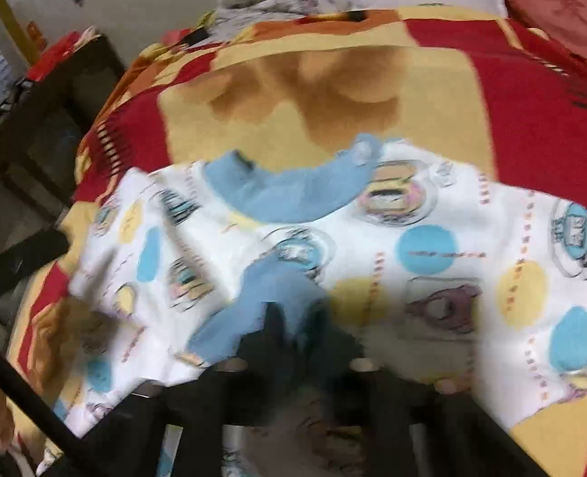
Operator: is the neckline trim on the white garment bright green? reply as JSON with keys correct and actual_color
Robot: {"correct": false, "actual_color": "blue"}
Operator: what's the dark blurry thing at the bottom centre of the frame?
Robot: It looks like the gripper's dark fingers, out of focus and close to the camera.
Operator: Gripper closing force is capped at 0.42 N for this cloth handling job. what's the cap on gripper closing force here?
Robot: The gripper closing force is capped at 0.42 N.
Operator: does point (153, 76) exceed 1000 millimetres in distance from the camera
Robot: no
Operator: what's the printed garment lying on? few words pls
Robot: A red, yellow and orange patterned cloth
